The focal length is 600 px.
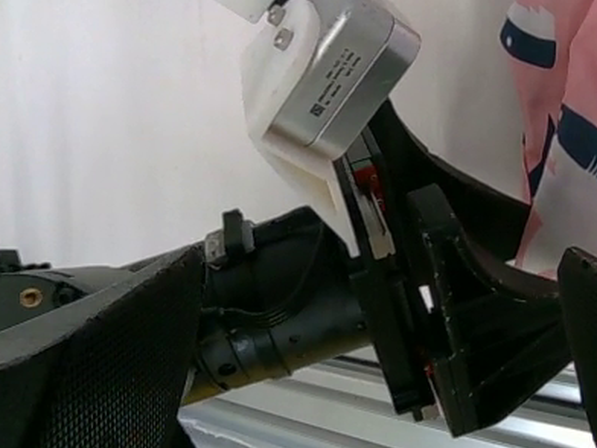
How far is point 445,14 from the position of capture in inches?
12.39

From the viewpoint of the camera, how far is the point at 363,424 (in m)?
0.38

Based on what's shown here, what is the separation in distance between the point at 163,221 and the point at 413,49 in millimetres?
360

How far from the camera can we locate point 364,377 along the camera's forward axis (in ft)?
1.23

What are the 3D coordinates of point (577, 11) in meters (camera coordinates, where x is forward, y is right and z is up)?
(0.248, 0.127, 0.097)

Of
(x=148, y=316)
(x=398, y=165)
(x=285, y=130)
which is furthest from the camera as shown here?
(x=398, y=165)

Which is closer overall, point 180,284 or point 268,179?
point 180,284

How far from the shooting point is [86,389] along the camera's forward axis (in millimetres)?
95

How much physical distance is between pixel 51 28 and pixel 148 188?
189 mm

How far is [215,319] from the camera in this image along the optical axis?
0.688ft

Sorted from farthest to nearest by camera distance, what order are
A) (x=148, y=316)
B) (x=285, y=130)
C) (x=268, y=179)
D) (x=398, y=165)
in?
(x=268, y=179) → (x=398, y=165) → (x=285, y=130) → (x=148, y=316)

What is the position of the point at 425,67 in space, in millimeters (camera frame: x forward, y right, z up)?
(326, 74, 90)

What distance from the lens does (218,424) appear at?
46.7cm

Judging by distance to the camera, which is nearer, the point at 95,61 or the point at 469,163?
the point at 469,163

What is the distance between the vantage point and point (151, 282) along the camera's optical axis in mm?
116

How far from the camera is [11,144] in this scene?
61.0 centimetres

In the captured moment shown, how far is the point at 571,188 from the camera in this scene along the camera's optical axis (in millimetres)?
255

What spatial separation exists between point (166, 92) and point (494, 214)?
29.8 centimetres

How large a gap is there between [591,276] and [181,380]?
8.9 centimetres

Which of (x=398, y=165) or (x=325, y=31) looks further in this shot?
(x=398, y=165)

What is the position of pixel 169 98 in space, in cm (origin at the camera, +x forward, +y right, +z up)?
(46.4, -9.6, 9.7)

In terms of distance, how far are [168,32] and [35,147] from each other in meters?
0.21

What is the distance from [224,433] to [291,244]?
30.0 centimetres
